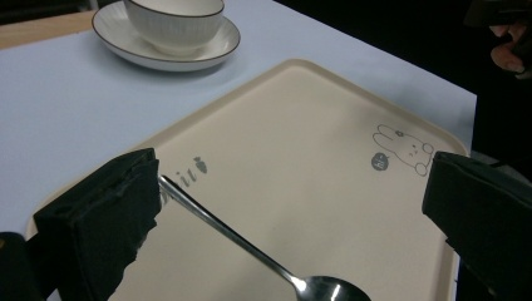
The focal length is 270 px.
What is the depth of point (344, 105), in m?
0.36
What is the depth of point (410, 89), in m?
0.44
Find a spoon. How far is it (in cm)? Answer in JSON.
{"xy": [316, 287], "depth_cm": 18.8}
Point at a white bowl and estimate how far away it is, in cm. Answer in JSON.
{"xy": [178, 24], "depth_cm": 29.1}
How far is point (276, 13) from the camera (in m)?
0.55
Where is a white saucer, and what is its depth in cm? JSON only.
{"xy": [117, 33], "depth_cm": 34.2}
